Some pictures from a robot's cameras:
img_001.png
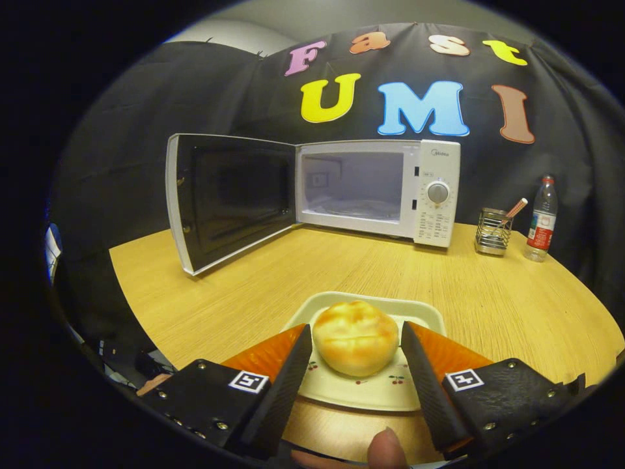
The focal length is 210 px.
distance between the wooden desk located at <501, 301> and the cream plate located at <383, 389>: 231 mm
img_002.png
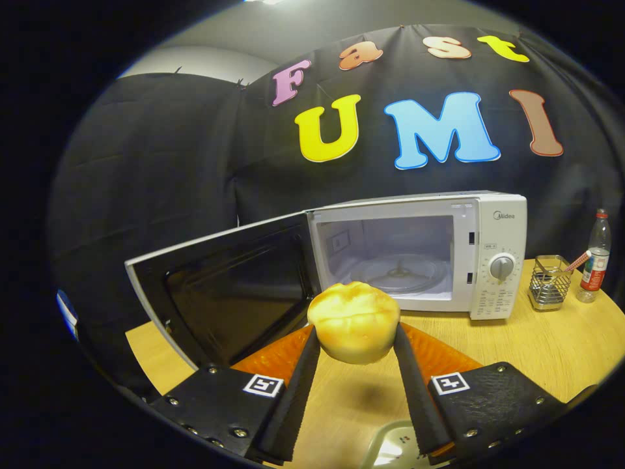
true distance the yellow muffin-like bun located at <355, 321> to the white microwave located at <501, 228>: 262 mm
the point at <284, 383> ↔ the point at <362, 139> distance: 768 mm
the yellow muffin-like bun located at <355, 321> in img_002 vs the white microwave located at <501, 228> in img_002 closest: the yellow muffin-like bun
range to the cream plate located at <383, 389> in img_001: 121 mm
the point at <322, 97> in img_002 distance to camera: 731 mm
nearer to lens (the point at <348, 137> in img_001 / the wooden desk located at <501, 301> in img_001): the wooden desk located at <501, 301> in img_001
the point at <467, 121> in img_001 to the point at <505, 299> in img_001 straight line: 690 mm
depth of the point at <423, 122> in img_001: 590 mm
